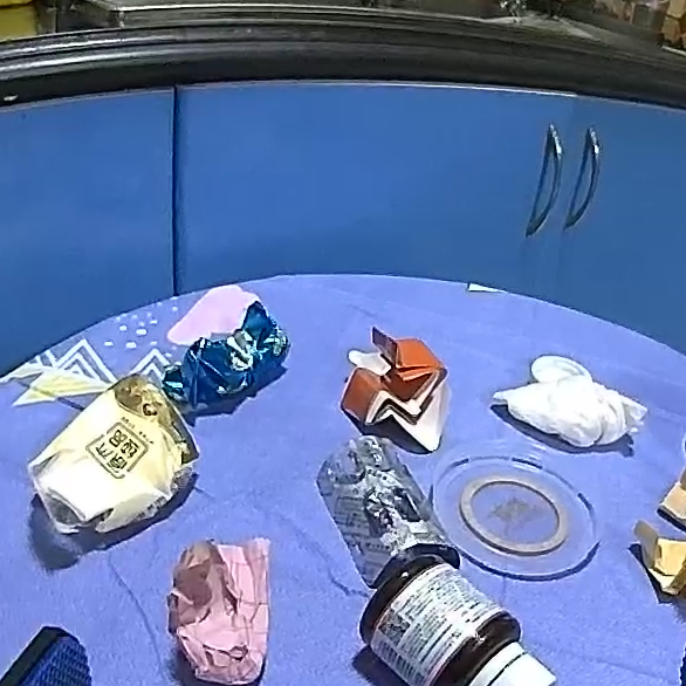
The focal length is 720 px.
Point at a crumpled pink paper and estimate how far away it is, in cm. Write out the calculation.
Position in the image: (220, 614)
Endpoints: (218, 542), (218, 685)
Apparent size = 685 - 542 = 143 px
Physical size ≈ 5.0 cm
Depth = focal length · physical size / apparent size = 720 · 5.0 / 143 = 25.2 cm
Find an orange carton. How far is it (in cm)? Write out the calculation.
Position in the image: (393, 397)
Endpoints: (346, 380), (447, 401)
Apparent size = √((447 - 346)² + (401 - 380)²) = 103 px
Physical size ≈ 5.6 cm
Depth = focal length · physical size / apparent size = 720 · 5.6 / 103 = 39.1 cm
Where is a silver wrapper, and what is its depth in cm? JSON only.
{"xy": [376, 502], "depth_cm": 31.6}
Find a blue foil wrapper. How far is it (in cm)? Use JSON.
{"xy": [230, 364], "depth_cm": 38.3}
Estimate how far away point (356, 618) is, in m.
0.290
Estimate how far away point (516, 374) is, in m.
0.461
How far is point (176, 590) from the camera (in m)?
0.238
